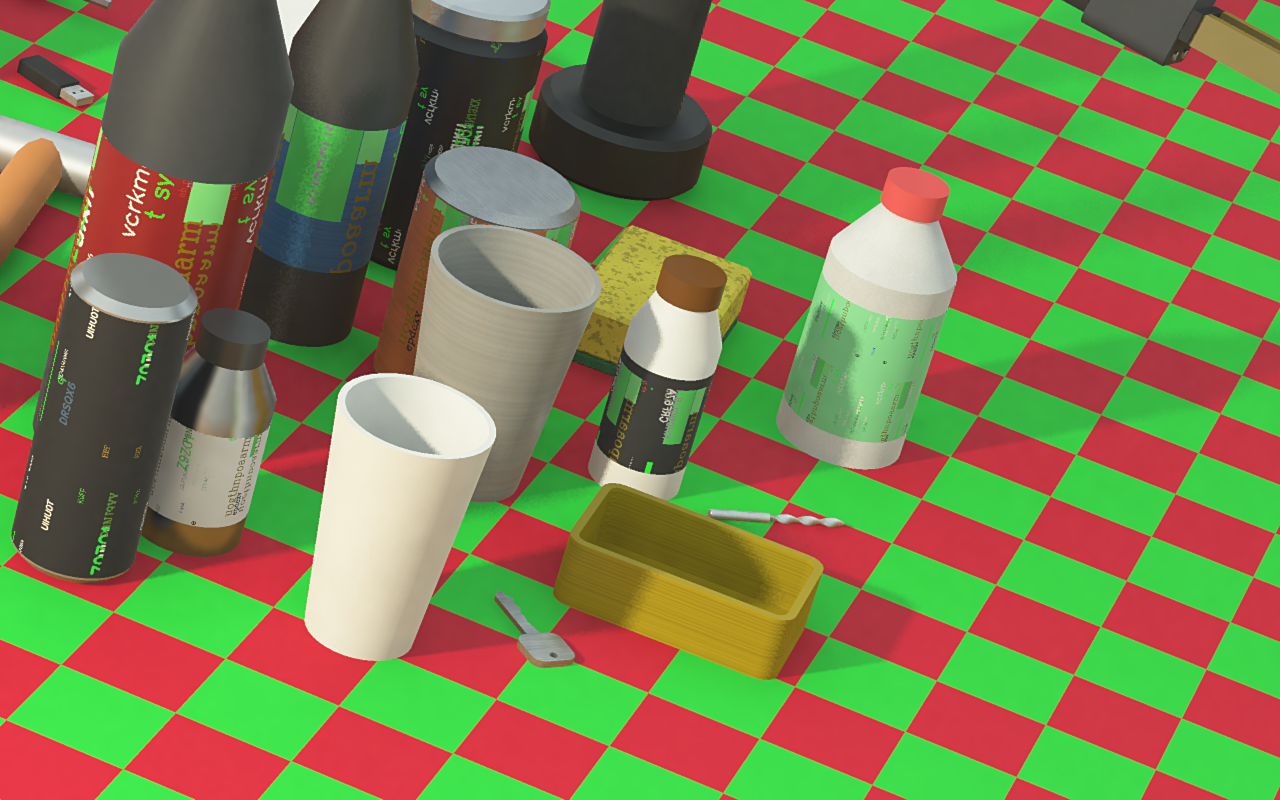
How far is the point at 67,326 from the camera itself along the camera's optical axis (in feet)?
6.52

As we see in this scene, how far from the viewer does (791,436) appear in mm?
2307

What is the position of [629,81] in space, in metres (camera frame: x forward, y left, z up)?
(2.478, 0.005, 0.163)

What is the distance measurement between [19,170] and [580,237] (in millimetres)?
304

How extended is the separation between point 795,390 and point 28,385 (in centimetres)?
37.2

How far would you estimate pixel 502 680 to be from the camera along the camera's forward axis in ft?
6.74

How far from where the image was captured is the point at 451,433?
204.0 cm

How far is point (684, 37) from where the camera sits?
2.47m

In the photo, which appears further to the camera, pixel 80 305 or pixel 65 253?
pixel 65 253

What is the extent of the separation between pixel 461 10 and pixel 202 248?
27.5cm

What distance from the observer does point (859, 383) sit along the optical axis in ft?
7.48

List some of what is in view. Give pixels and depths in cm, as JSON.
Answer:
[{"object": "cup", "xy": [391, 509], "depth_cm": 199.6}, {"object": "bottle", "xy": [213, 438], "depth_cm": 204.8}]

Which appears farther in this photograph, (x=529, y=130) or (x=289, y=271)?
(x=529, y=130)

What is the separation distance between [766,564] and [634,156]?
383 mm

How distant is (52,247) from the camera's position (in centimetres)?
228.7

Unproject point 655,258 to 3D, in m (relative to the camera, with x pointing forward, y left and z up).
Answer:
(2.371, -0.008, 0.069)

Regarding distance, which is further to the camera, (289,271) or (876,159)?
(876,159)

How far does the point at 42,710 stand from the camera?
6.374 ft
